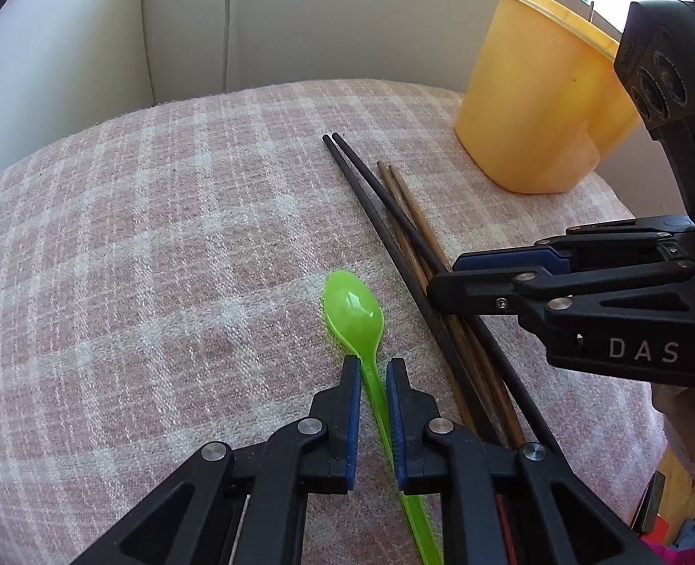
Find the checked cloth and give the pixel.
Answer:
[166, 253]

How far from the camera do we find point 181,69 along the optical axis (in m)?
0.313

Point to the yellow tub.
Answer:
(530, 118)

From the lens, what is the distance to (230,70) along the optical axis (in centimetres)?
32.4

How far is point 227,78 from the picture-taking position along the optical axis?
0.336 meters

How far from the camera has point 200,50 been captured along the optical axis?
29.4 centimetres

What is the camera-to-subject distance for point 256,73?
1.092 feet

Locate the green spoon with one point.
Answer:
(355, 309)

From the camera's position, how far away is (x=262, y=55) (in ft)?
1.020
